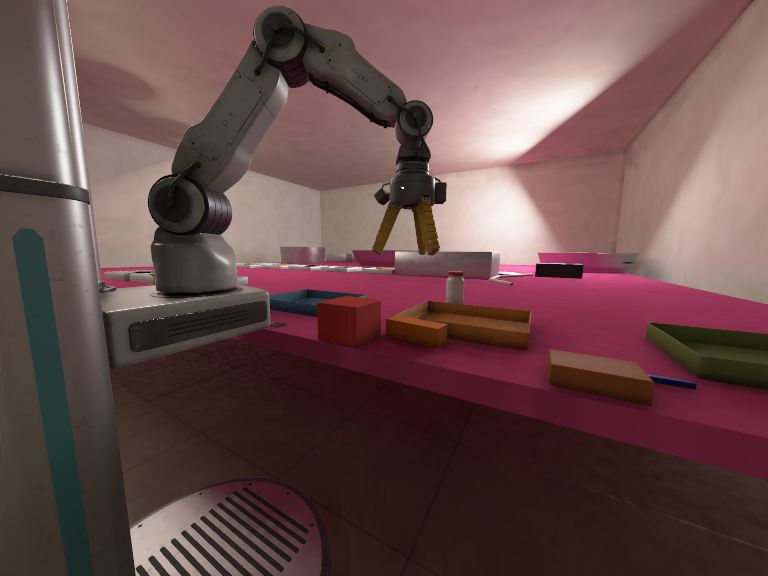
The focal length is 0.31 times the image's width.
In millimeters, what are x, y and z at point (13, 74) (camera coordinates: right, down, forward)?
(-365, -210, 268)

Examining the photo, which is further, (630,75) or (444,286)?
(630,75)

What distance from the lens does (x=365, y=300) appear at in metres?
0.657

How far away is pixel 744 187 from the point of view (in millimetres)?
1729

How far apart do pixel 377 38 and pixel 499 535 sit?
10.034 ft

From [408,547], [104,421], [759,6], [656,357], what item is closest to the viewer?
[104,421]

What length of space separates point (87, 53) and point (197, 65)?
0.848 meters

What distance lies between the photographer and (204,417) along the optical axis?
5.119ft

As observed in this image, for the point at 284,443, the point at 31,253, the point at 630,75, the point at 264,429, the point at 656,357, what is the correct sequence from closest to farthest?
1. the point at 31,253
2. the point at 656,357
3. the point at 284,443
4. the point at 264,429
5. the point at 630,75

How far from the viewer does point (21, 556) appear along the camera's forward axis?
0.287m

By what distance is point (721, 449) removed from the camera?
1.072 ft

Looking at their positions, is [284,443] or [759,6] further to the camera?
[759,6]

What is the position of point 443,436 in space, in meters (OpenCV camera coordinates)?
(0.309, 0.772, 1.414)

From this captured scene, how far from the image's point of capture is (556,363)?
1.394 feet

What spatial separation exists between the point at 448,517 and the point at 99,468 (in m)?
1.060

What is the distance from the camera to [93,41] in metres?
2.170

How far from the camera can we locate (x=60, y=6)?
1.518ft

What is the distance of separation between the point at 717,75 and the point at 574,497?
3245 mm

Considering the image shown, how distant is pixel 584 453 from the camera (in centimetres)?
130.1

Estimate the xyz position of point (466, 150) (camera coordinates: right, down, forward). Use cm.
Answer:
(133.6, -222.6, 440.3)

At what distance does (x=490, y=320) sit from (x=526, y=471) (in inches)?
33.38

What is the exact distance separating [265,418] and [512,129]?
428.9cm

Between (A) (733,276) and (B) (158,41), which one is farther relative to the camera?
(B) (158,41)
